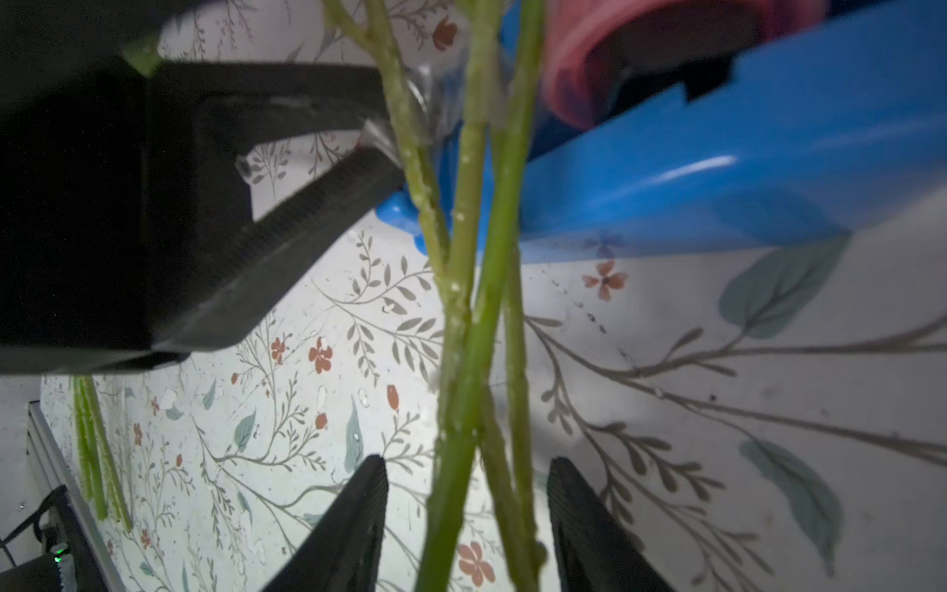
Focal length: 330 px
1. Where is the reddish roll at (589, 62) left-right relative to the gripper fingers, and how far?
right by 19 mm
